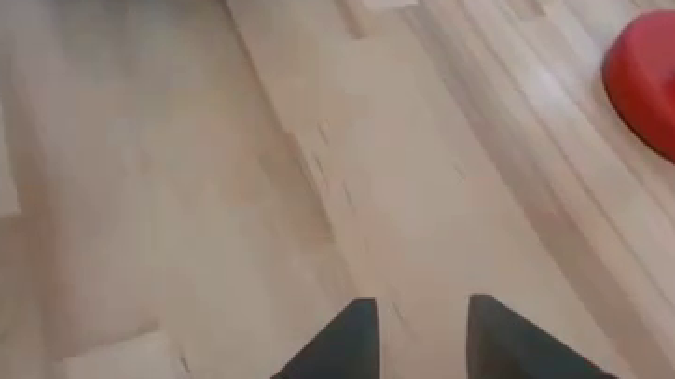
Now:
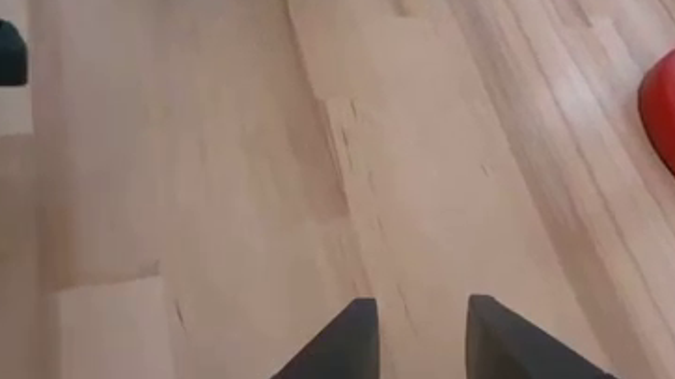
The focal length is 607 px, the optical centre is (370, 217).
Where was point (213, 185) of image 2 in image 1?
[199, 233]
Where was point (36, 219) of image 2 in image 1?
[34, 294]
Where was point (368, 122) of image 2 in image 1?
[340, 146]
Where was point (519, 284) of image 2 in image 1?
[510, 278]
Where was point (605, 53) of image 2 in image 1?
[563, 38]
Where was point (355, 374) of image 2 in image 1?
on the gripper
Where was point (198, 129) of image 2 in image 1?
[177, 182]
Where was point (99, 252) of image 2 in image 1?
[99, 316]
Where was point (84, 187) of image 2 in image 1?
[76, 256]
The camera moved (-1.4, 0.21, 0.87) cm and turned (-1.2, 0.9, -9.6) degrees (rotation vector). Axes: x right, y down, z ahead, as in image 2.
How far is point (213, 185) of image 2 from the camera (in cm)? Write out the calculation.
In image 1: (199, 233)
Lens distortion: small
Without the rotation = (199, 233) rotated by (1.2, -0.9, 9.6) degrees = (189, 191)
Parallax in x = 189 - 213 = -24 px
Pixels from centre = 189 - 370 = -181 px
Depth = (focal length * move right - pixels from centre * move ahead) / parallax = (607 * (-1.4) - (-181) * 0.87) / (-24) = (-849.8 - (-157.47)) / (-24) = -692.33 / (-24) = 28.8 cm
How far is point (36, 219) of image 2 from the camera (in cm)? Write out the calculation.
In image 1: (34, 294)
Lens distortion: small
Without the rotation = (34, 294) rotated by (1.2, -0.9, 9.6) degrees = (15, 224)
Parallax in x = 15 - 36 = -21 px
Pixels from centre = 15 - 370 = -355 px
Depth = (focal length * move right - pixels from centre * move ahead) / parallax = (607 * (-1.4) - (-355) * 0.87) / (-21) = (-849.8 - (-308.85)) / (-21) = -540.95 / (-21) = 25.8 cm
